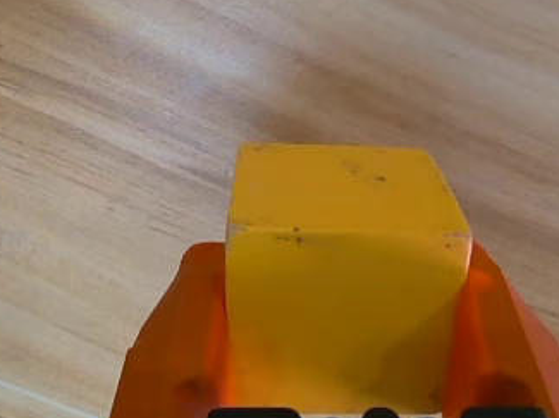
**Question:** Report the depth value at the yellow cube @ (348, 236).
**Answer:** 4.5 in.

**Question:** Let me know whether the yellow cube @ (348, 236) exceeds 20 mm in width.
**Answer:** Yes.

